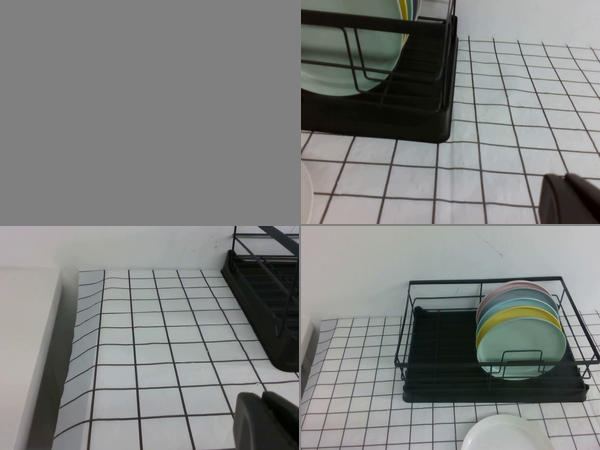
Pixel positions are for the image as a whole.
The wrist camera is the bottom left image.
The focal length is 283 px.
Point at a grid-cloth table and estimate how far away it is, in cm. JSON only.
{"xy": [154, 352], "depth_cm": 33.7}
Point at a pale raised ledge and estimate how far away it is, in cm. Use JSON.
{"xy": [23, 356], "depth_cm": 32.2}
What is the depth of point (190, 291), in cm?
44.8
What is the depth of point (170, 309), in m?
0.41
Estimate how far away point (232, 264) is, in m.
0.46
